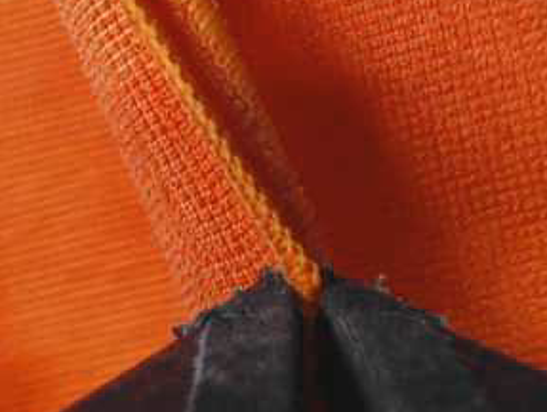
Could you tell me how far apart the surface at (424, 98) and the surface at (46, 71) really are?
6.4 cm

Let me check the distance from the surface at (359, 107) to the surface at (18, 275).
Best guess: 6.2 cm.

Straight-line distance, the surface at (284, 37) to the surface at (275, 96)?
0.9 cm or so.

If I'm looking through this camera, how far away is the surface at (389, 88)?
Roughly 19.4 cm.

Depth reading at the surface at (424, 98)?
Close to 19.3 cm.

